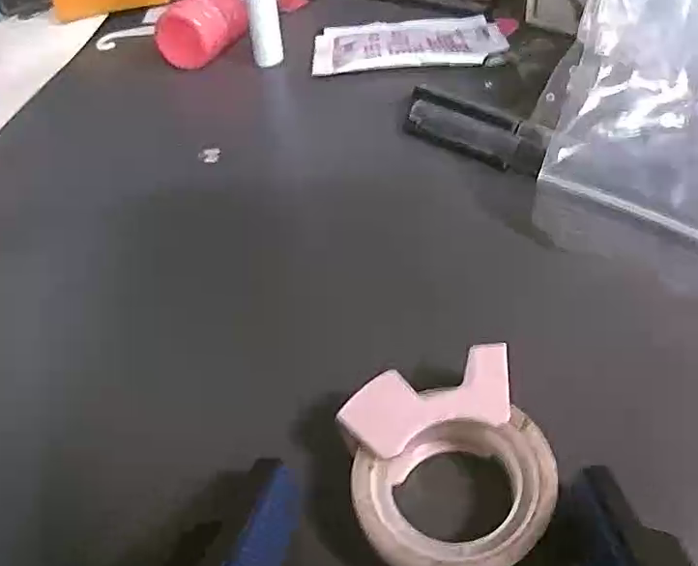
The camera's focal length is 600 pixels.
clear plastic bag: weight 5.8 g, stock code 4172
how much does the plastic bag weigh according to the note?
5.8 g

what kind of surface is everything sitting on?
it's all on a smooth dark grey tabletop.

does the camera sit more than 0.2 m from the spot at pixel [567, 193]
No

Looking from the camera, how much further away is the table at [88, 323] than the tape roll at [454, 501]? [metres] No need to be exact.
0.04 m, approximately.

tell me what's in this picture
a roll of tape with a pink piece on top sits near a gripper's blue fingers on a dark table, with a clear plastic bag, a black object, a printed packet and a red cylindrical item further back.

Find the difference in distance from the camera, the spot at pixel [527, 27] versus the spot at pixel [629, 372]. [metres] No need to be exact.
It's 0.12 m farther away.

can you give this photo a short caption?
gripper over a tabletop with assorted items

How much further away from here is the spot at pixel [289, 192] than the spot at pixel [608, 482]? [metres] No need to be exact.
0.09 m.

